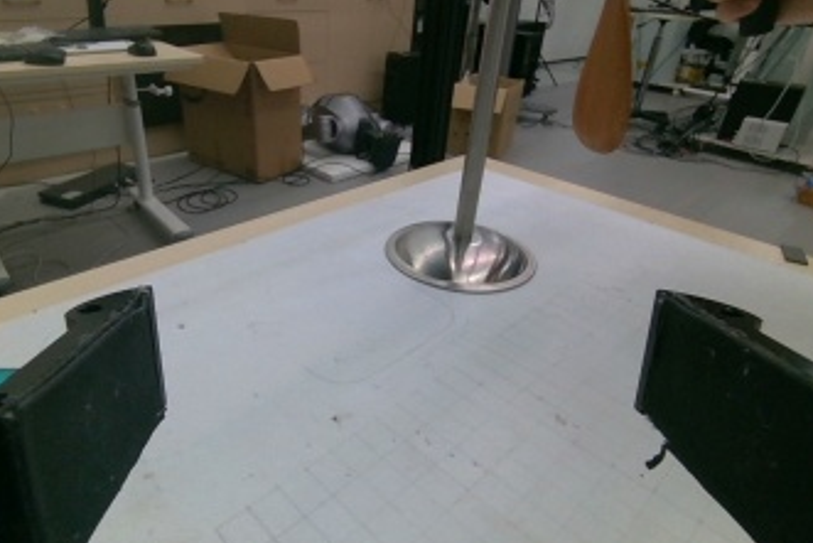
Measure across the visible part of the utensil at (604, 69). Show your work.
Actual span ~ 3.8 cm
Edge pixels: (584, 65), (632, 75)
Apparent span = sqrt((632 - 584)**2 + (75 - 65)**2) = 49 px
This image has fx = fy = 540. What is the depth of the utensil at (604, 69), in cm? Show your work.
Depth = focal length * actual span / apparent span = 540 * 3.8 / 49 = 41.9 cm
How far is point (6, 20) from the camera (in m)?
2.05
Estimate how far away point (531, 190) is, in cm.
71.4
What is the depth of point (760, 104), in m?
3.05
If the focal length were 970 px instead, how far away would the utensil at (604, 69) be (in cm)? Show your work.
Depth = focal length * actual span / apparent span = 970 * 3.8 / 49 = 75.2 cm
